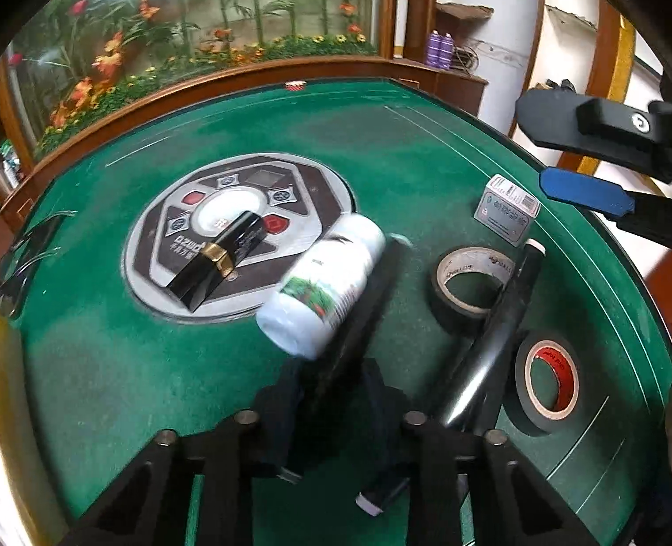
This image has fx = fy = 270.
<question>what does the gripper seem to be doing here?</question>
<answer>handling items on a game table</answer>
<question>Of the two, the spot at pixel (358,312) and the small white box at pixel (507,209), which is closest to the camera? Return JSON.</question>
<answer>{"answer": "spot at pixel (358,312)"}</answer>
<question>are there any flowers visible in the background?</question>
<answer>yes, behind the table</answer>
<question>checking depth order, the black tape roll at pixel (470,281) or the red-core tape roll at pixel (548,384) nearer the camera? Return JSON.</question>
<answer>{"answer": "red-core tape roll"}</answer>
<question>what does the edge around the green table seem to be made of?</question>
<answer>brown wood</answer>
